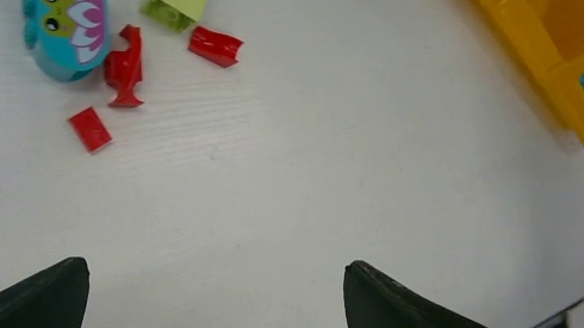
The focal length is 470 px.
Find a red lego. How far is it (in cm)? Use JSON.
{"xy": [122, 68], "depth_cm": 28.1}
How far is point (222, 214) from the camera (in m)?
0.34
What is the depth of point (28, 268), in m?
0.28
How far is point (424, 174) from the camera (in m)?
0.44
